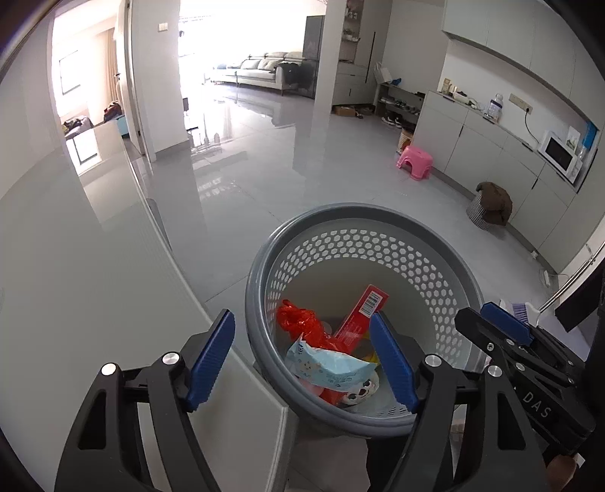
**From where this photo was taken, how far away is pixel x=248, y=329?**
Roughly 17.5 cm from the viewpoint.

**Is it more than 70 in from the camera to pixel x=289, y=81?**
yes

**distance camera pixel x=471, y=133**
144.9 cm from the camera.

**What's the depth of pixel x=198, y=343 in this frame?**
About 7.9 cm from the camera.

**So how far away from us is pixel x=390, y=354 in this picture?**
Depth: 8.5 cm.

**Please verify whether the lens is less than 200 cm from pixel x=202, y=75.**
no

